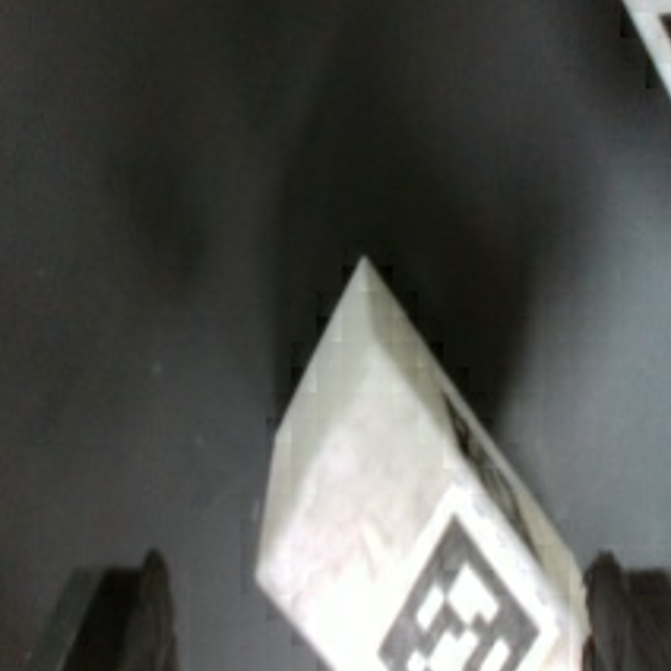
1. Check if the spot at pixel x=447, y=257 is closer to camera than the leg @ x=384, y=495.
no
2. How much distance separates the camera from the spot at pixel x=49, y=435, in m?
0.109 metres or so.
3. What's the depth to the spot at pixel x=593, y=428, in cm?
10.8 centimetres or so.
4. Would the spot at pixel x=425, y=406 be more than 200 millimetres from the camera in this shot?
no
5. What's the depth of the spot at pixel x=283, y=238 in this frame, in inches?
Roughly 4.0 inches from the viewpoint.
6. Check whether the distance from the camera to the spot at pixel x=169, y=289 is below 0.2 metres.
yes
